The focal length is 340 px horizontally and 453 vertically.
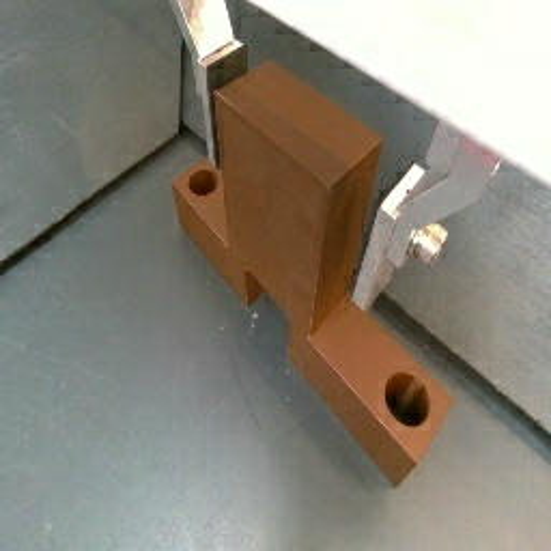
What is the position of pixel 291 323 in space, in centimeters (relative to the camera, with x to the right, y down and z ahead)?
(1.1, 1.7, 16.9)

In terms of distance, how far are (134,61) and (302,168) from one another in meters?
0.21

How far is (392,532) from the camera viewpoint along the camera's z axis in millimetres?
151

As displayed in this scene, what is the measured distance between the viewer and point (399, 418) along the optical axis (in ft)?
0.58

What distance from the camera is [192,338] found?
0.647ft

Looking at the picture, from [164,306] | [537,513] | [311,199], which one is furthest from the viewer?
[164,306]

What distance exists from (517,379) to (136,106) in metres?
0.28

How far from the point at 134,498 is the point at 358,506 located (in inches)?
4.13

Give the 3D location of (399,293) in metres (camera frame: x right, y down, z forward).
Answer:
(0.076, 0.007, 0.195)

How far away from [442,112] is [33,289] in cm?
23.8

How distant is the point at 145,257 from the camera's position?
22.6 cm

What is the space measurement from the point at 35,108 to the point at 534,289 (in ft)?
1.00

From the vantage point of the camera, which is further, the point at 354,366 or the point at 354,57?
the point at 354,366

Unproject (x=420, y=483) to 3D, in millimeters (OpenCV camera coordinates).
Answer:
(73, 74, 161)

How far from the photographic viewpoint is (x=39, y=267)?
221 millimetres

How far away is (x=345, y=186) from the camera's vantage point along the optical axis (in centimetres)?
11.5

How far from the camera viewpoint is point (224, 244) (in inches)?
7.55

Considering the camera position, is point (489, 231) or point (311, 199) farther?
point (489, 231)

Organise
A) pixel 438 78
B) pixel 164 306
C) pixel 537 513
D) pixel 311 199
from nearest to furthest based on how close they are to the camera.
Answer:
1. pixel 438 78
2. pixel 311 199
3. pixel 537 513
4. pixel 164 306

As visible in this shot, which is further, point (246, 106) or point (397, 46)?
point (246, 106)

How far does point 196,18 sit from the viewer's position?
13.3 cm

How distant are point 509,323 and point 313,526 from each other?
0.12m

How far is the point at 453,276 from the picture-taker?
182 mm
